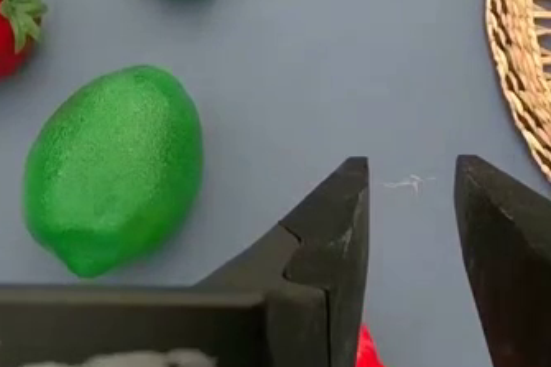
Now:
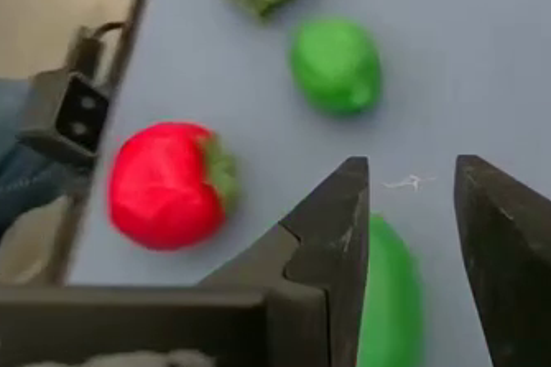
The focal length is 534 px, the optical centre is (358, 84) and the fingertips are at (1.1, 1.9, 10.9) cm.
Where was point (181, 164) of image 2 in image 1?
out of view
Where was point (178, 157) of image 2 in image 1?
out of view
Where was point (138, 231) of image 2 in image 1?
out of view
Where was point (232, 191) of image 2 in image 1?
[28, 31]
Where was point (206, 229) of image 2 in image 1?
out of view
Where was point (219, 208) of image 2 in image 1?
[12, 46]
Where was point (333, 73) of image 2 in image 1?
out of view
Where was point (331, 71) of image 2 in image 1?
out of view
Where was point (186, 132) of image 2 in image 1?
out of view
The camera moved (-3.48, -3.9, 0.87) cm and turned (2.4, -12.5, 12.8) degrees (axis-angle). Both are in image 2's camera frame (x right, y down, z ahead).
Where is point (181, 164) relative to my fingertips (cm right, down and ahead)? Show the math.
Same point in image 1: out of view, so can't triangulate
Estimated depth ≈ 26.0 cm
Right of the camera = (x − centre x) × depth / focal length = (181 − 358) × 26.0 / 534 = -8.6 cm
Down from the camera = (y − centre y) × depth / focal length = (164 − 84) × 26.0 / 534 = 3.9 cm
From the fingertips = (right, down, depth) − fingertips = (-8.6, 3.9, 26.0) − (1.1, 1.9, 10.9) = (-9.7, 2.0, 15.1) cm
Between the fingers? no
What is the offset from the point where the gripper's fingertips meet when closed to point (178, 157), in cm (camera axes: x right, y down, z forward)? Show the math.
Same point in image 1: out of view, so can't triangulate
Estimated depth ≈ 26.1 cm
Right of the camera = (x − centre x) × depth / focal length = (178 − 358) × 26.1 / 534 = -8.8 cm
Down from the camera = (y − centre y) × depth / focal length = (157 − 84) × 26.1 / 534 = 3.6 cm
From the fingertips = (right, down, depth) − fingertips = (-8.8, 3.6, 26.1) − (1.1, 1.9, 10.9) = (-9.9, 1.7, 15.2) cm
Between the fingers? no
